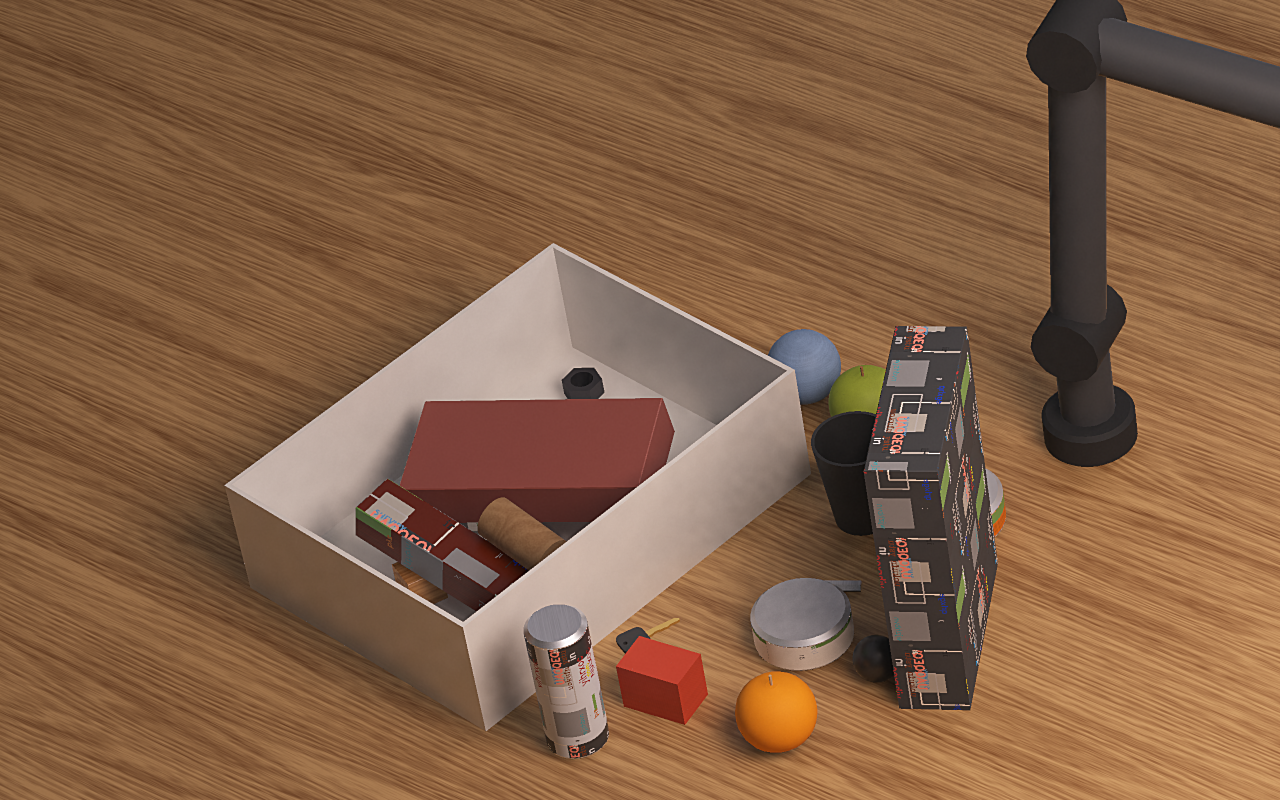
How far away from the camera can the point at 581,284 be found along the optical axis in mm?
4780

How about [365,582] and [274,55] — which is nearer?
[365,582]

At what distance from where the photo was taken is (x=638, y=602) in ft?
15.007

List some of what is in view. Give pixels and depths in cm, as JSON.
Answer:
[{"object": "nut", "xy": [583, 384], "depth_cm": 481.0}, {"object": "can", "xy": [566, 681], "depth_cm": 438.8}]

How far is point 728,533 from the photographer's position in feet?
15.186

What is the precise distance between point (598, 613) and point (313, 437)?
309 millimetres

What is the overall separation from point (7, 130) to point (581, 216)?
24.27 inches

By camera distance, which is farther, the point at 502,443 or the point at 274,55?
the point at 274,55

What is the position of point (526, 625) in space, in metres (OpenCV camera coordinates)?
(-0.093, 0.185, 4.386)

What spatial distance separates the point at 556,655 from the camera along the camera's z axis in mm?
4369

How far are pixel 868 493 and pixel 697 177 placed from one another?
801mm

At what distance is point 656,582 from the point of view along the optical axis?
4.582 m

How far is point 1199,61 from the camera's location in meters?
4.315

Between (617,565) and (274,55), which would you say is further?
(274,55)

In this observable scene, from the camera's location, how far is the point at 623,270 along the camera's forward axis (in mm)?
4934

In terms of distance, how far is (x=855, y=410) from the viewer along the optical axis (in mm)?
4666

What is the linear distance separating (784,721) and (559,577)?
0.240 meters

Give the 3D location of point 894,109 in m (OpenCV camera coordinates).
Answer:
(0.241, -0.275, 5.062)
